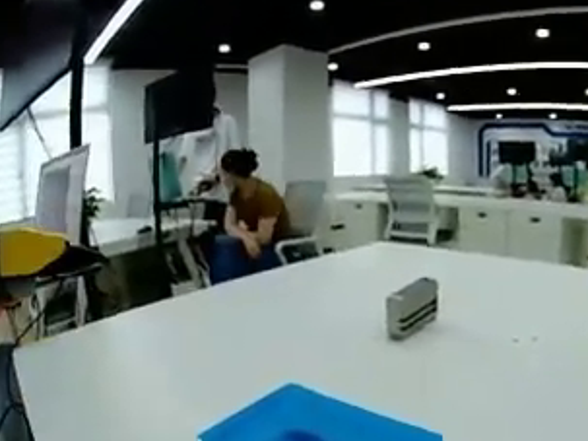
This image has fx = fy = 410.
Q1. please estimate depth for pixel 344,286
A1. 0.870 m.

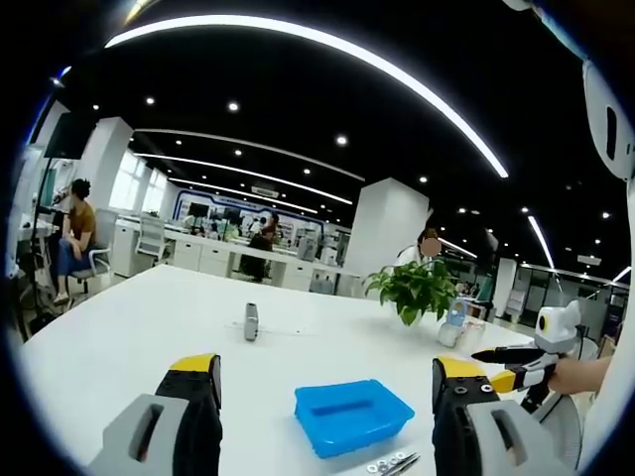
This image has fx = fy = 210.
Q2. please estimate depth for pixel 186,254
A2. 2.140 m.

